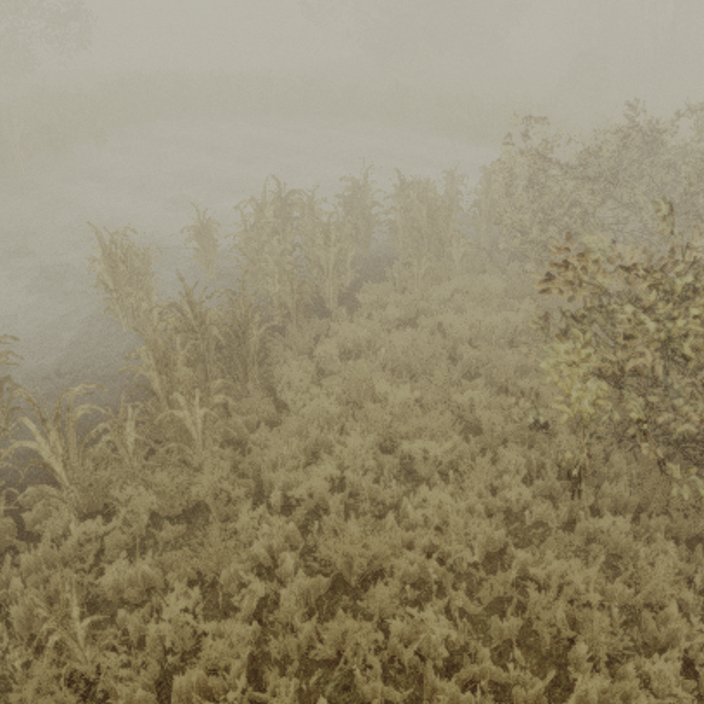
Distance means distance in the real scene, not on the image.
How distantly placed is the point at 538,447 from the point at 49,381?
24.6 ft

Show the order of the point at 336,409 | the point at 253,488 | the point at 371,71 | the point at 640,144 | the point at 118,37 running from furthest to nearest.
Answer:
the point at 118,37
the point at 371,71
the point at 640,144
the point at 336,409
the point at 253,488

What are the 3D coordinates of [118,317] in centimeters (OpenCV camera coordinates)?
(-405, -66, 1014)

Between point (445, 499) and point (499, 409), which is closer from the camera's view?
point (445, 499)

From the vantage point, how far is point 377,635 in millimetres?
5064

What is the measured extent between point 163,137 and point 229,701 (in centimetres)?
2285

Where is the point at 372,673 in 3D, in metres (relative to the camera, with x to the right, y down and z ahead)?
(0.21, 2.75, 5.04)

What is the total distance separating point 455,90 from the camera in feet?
105

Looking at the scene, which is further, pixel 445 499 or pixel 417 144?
pixel 417 144

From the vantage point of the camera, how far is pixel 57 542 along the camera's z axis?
21.3 ft

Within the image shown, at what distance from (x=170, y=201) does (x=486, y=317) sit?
434 inches

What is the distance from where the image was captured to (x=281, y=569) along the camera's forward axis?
6038 millimetres

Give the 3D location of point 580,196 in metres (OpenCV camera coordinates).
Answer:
(4.40, -3.00, 10.05)

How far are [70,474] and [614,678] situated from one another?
18.9 ft

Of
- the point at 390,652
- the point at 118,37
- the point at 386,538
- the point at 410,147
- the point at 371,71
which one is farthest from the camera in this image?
the point at 118,37

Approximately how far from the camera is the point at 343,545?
5.62 meters

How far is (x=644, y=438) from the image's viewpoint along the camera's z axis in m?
5.55

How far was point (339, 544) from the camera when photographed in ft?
18.9

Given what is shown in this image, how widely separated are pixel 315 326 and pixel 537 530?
5.20 metres

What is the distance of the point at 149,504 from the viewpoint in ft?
21.1

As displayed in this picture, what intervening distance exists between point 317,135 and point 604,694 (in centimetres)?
2307

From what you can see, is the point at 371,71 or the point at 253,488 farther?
the point at 371,71

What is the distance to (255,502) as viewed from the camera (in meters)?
7.03
